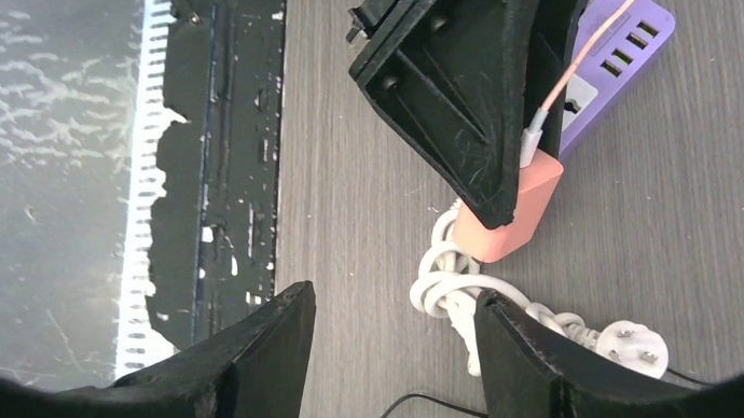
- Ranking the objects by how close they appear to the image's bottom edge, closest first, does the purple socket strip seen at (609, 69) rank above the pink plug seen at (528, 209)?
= no
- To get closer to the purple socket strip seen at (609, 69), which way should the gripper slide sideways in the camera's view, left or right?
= right
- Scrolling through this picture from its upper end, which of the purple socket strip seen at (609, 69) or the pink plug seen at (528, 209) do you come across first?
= the purple socket strip
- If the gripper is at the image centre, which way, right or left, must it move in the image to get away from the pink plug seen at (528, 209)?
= left
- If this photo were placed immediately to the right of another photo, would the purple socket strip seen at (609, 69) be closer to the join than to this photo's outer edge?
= no
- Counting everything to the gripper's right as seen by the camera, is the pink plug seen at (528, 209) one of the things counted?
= yes
